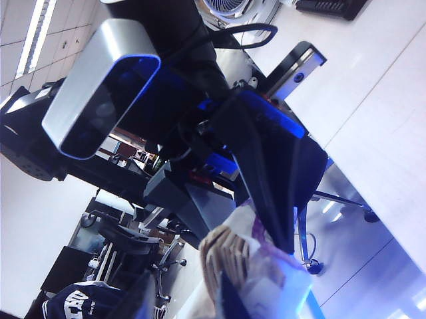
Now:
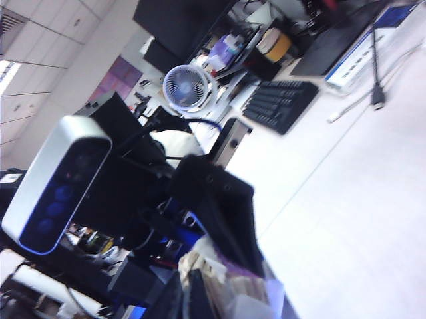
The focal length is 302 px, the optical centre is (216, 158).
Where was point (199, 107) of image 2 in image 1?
[243, 10]
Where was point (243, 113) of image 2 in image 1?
[297, 5]
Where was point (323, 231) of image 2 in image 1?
[413, 129]
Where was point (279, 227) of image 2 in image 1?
[351, 131]
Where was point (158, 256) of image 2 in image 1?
moved
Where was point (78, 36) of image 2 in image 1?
out of view
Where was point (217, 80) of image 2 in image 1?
out of view
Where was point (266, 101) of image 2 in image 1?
out of view
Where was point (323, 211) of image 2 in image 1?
[413, 104]
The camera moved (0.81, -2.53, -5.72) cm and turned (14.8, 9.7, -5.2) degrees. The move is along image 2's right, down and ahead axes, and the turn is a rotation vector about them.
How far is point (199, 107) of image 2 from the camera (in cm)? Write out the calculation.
Same point in image 1: (243, 10)
Lens distortion: small
With the camera's turn undone = (243, 10) rotated by (-14.8, -9.7, 5.2) degrees = (200, 98)
Shift in y = 98 - 107 = -9 px, too small to triangulate
Estimated depth: about 146.4 cm
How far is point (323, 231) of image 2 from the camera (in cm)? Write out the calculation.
Same point in image 1: (413, 129)
Lens distortion: small
With the camera's turn undone = (413, 129) rotated by (-14.8, -9.7, 5.2) degrees = (347, 221)
Shift in x = 347 - 323 = 24 px
Pixels from centre = 347 - 216 = 131 px
Depth = (focal length * move right - pixels from centre * move ahead) / shift = (302 * 0.81 - 131 * (-5.72)) / 24 = (244.62 - (-749.32)) / 24 = 993.94 / 24 = 41.4 cm
